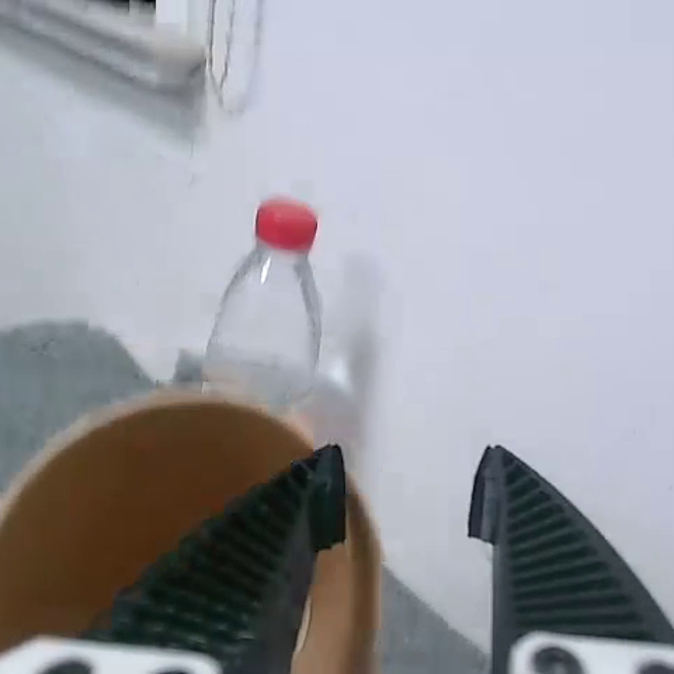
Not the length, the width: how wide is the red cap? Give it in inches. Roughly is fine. 1 in
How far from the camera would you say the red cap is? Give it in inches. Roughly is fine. 12 in
